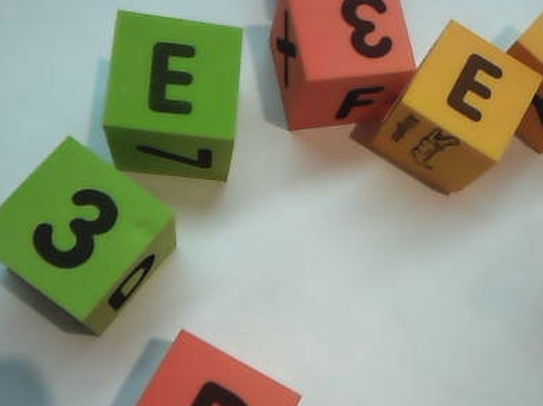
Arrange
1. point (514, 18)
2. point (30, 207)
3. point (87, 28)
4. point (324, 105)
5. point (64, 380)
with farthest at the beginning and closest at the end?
point (514, 18)
point (87, 28)
point (324, 105)
point (64, 380)
point (30, 207)

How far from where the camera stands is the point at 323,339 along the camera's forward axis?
0.282 m

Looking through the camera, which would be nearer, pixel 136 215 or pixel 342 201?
pixel 136 215

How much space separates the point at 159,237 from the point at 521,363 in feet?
0.585

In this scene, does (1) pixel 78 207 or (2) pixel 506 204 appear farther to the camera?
(2) pixel 506 204

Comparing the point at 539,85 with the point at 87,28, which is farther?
the point at 87,28

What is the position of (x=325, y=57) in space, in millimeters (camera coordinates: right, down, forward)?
(23, -61, 269)

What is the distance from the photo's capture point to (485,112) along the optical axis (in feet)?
0.895

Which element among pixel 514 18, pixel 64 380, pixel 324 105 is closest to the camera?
pixel 64 380

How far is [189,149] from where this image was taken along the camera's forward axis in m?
0.266

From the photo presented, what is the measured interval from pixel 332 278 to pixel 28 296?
13.1 cm

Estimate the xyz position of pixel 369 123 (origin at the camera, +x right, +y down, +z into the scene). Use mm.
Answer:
(49, -40, 319)

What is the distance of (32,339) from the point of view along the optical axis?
0.267m

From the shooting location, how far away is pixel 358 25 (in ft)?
0.905

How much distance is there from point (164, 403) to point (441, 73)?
0.177 meters

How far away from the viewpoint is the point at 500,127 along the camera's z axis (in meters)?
0.271

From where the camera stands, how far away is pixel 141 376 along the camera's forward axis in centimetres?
26.7

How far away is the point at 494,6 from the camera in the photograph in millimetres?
353

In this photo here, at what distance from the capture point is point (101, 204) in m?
0.236

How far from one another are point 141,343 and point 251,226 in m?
0.071

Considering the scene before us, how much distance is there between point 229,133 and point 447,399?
0.154 meters

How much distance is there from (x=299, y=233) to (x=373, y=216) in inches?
1.49

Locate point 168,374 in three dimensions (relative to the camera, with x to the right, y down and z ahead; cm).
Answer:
(-3.6, 5.9, 22.0)
